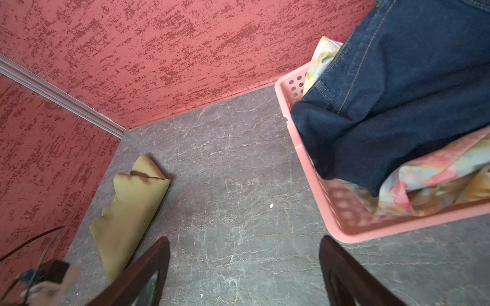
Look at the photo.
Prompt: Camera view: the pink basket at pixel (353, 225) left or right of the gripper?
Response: Right.

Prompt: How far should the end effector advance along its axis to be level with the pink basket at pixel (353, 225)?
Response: 0.105m.

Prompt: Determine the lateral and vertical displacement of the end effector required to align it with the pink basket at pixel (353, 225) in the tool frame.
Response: Right 0.151m, down 0.103m.

